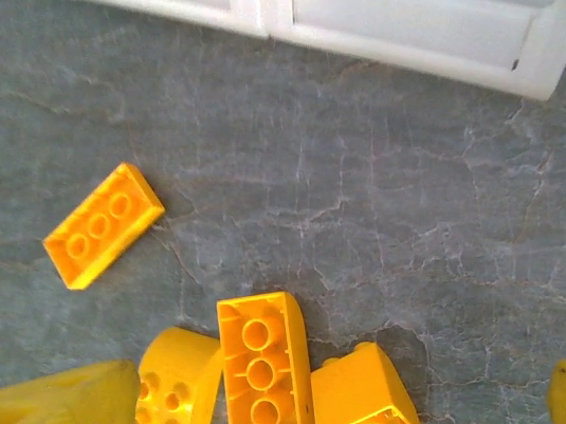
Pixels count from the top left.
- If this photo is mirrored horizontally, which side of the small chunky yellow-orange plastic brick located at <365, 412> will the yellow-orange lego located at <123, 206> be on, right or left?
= right
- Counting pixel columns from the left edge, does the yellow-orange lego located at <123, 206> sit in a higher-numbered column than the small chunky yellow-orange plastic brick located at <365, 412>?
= no
